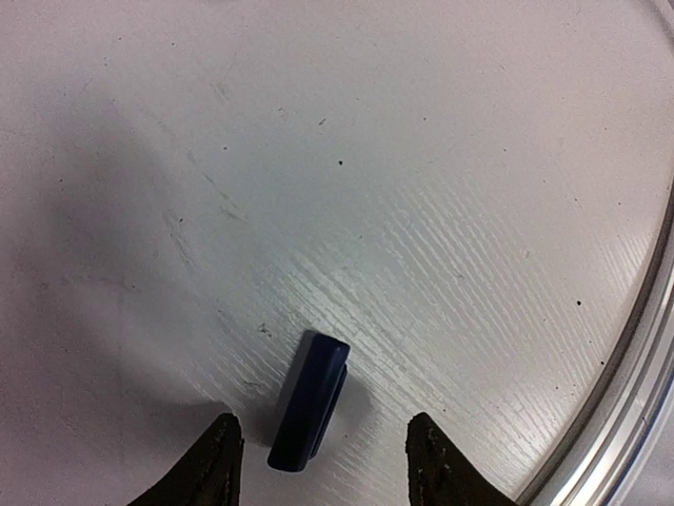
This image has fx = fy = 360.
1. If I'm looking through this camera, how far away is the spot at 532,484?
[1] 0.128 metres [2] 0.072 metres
1
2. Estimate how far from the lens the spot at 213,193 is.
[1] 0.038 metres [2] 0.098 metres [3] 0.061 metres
2
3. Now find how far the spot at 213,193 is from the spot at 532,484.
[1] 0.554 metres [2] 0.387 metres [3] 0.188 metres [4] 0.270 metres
3
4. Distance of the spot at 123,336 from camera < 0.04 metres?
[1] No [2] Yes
1
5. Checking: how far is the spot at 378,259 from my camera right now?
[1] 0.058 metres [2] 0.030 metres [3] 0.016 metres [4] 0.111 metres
4
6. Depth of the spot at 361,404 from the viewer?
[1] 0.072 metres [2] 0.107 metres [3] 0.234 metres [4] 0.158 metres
2
